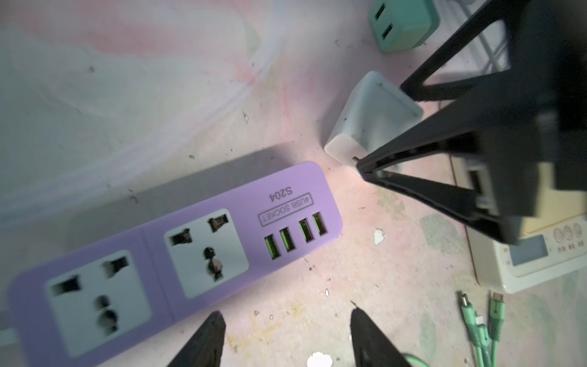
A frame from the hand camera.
Is it wrong to say that the white charger block located at (380,112) sits left of the purple power strip located at (267,205) from the camera's point of view?
Answer: Yes.
In the camera image, is it false that the white charger block located at (380,112) isn't on the purple power strip located at (267,205)'s left?
Answer: No.
